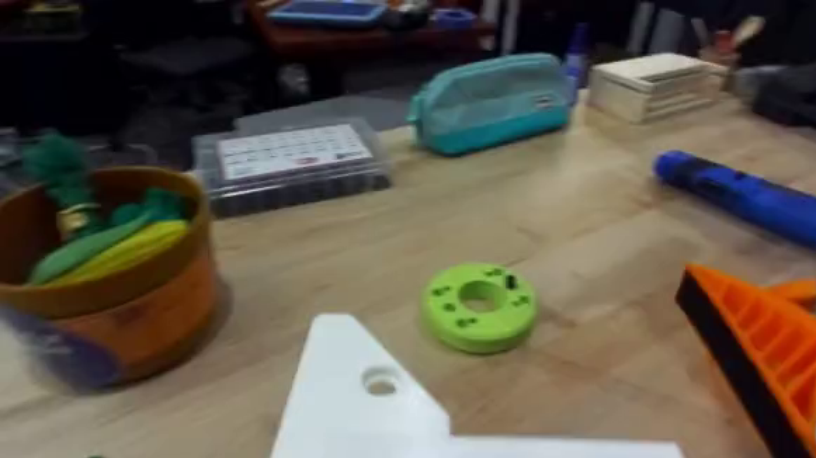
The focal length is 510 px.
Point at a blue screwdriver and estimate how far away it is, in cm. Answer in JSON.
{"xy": [760, 197], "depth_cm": 52.2}
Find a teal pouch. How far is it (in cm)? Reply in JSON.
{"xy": [490, 103], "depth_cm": 64.9}
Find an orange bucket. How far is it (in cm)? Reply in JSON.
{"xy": [127, 323], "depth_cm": 31.2}
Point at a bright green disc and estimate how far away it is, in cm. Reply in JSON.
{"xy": [479, 305], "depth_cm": 42.2}
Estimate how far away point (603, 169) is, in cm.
62.9
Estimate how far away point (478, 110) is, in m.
0.640
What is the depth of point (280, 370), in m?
0.362
